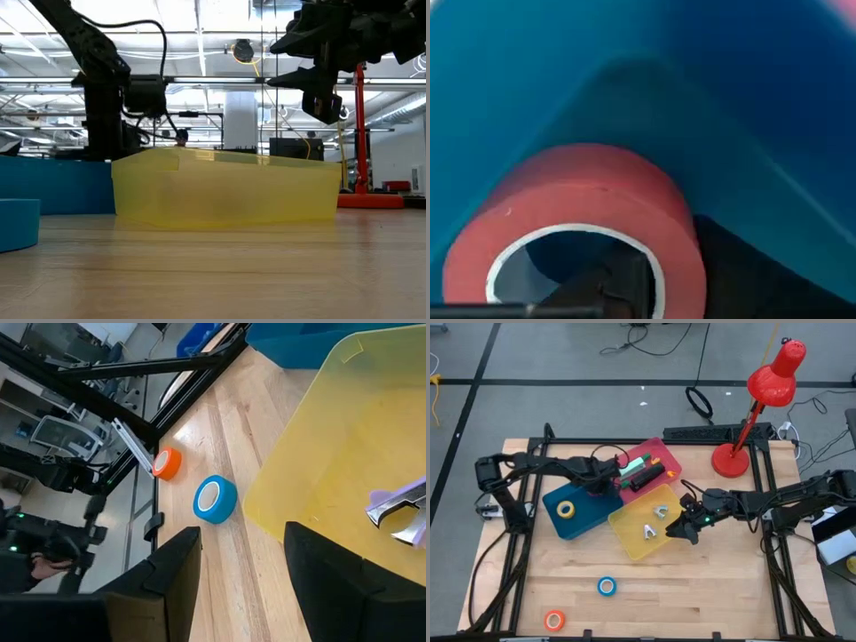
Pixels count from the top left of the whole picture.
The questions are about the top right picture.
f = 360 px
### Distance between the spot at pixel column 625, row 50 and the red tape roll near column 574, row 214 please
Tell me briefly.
Close to 2.3 inches.

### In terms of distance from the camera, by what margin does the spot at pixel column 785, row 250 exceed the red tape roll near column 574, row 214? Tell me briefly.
Something like 1.8 inches.

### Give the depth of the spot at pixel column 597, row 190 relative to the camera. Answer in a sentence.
The camera is 3.0 inches from the spot at pixel column 597, row 190.

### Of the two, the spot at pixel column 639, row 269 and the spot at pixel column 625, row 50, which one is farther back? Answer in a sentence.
It would be the spot at pixel column 625, row 50.

